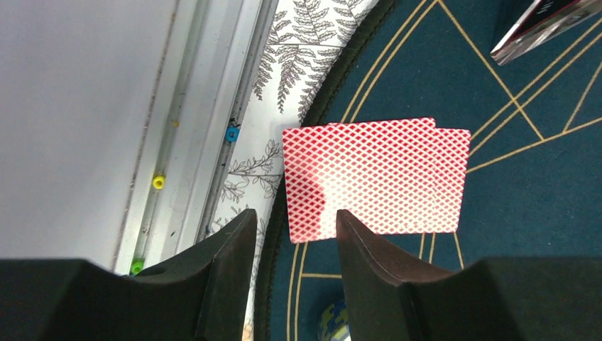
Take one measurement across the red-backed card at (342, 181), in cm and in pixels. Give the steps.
True size: about 8.8 cm
Endpoints: (286, 186), (435, 173)
Apparent size = sqrt((435 - 286)^2 + (186 - 173)^2) = 150 px
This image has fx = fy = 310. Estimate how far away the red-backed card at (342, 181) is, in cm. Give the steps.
Distance = focal length * true size / apparent size = 310 * 8.8 / 150 = 18.2 cm
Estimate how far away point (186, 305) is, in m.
0.056
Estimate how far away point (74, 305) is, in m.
0.033
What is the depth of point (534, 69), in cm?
17.7
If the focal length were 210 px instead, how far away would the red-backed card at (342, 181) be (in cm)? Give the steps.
Distance = focal length * true size / apparent size = 210 * 8.8 / 150 = 12.3 cm
